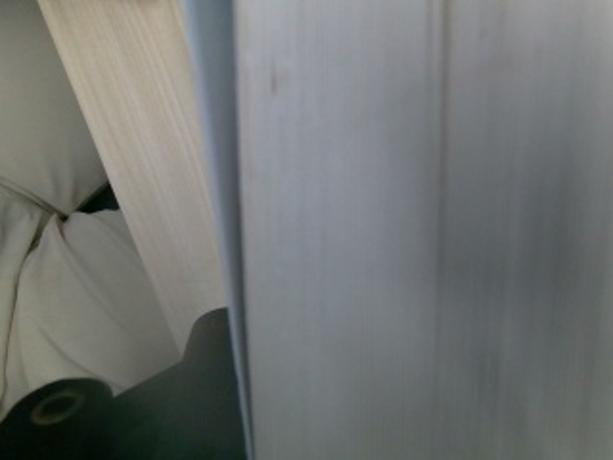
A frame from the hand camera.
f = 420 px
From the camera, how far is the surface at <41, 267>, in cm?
approx. 37.1 cm

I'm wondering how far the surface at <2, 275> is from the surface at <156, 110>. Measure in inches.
approx. 8.1 in

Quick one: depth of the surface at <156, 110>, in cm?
approx. 28.0 cm

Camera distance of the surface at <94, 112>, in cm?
approx. 28.4 cm

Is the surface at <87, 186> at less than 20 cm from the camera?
nope

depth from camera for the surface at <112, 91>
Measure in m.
approx. 0.282 m

